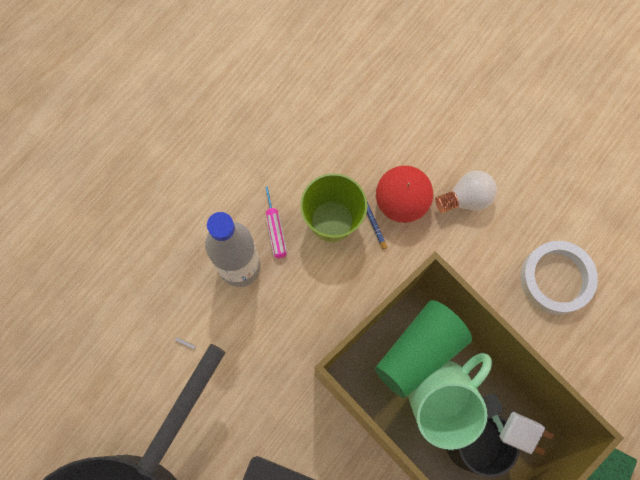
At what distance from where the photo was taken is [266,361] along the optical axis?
1000 mm

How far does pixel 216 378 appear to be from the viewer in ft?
3.261

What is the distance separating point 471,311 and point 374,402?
19.4 centimetres

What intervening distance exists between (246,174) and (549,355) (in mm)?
506

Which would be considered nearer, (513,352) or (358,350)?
(513,352)

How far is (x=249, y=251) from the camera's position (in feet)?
2.923

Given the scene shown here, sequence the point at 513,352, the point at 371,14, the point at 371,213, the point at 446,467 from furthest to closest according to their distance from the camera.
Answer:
the point at 371,14, the point at 371,213, the point at 446,467, the point at 513,352

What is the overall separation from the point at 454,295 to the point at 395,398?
0.583 feet

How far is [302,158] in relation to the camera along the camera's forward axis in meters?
1.073

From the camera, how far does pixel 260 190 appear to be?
1.060 meters

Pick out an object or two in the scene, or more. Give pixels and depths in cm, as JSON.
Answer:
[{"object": "cup", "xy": [423, 348], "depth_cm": 84.0}, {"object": "bottle", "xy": [232, 250], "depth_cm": 86.2}]

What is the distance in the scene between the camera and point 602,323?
1019 mm

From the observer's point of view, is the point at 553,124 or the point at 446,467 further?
the point at 553,124

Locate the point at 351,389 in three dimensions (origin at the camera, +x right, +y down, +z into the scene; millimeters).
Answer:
(43, 206, 990)

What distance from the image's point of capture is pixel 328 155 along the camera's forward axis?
1.074 metres

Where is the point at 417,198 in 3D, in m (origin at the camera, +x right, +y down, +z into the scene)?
(0.134, -0.057, 0.986)

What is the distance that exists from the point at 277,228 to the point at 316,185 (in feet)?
0.290

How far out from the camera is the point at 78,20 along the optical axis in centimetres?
112.3
